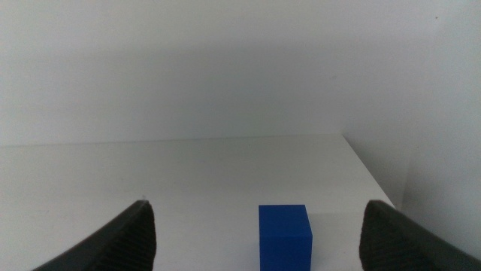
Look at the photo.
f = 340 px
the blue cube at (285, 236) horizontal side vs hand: right
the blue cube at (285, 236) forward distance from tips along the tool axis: 16.5 cm
